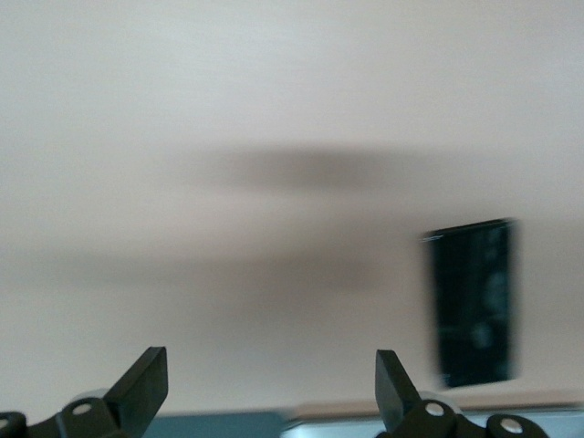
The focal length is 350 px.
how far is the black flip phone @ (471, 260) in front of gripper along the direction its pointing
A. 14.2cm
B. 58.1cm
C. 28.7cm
A
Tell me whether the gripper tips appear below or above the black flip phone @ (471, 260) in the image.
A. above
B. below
B
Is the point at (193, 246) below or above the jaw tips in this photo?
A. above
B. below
A
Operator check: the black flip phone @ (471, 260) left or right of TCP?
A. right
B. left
A
